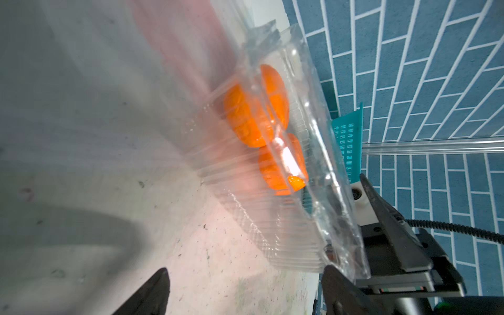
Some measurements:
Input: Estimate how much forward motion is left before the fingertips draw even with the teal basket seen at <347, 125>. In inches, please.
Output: About 12 inches.
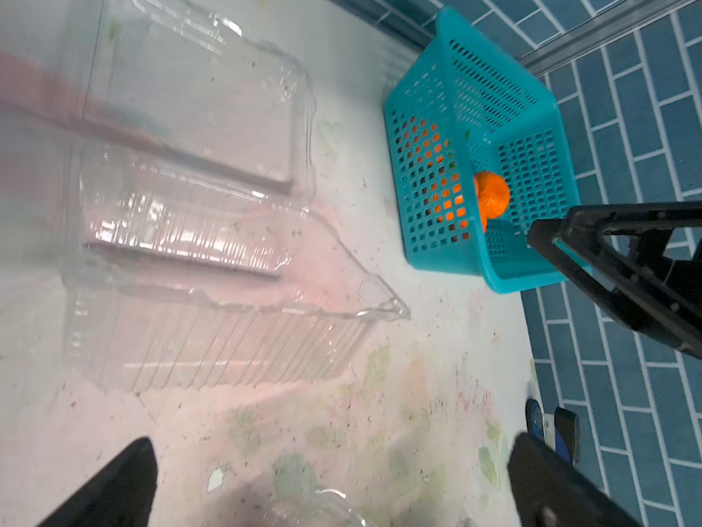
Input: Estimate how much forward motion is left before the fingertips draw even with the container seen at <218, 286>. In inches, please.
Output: About 6 inches.
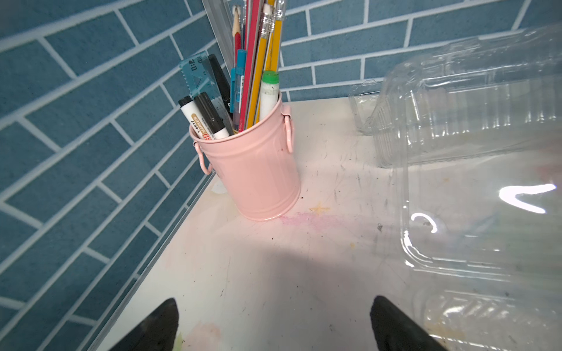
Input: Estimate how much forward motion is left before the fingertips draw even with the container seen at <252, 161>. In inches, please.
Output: About 4 inches.
